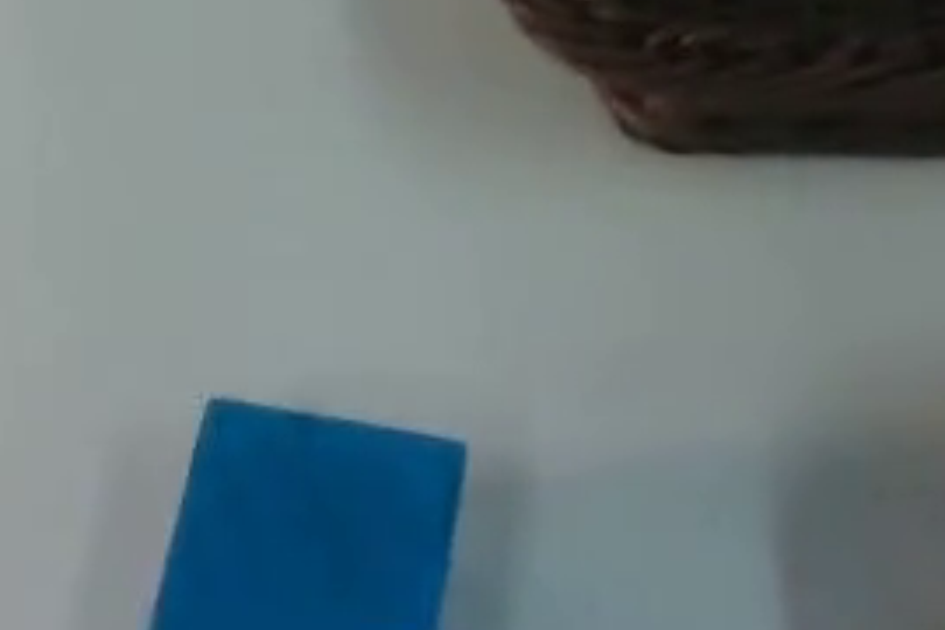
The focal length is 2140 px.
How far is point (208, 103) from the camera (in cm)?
47.9
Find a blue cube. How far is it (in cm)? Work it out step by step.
Location: (313, 519)
Edges: (165, 560), (437, 610)
Size in the image = sqrt((437 - 165)^2 + (610 - 560)^2) = 277 px
True size: about 4.8 cm
Depth = focal length * true size / size in the image = 2140 * 4.8 / 277 = 37.1 cm
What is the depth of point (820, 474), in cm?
44.8
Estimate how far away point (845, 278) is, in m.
0.473
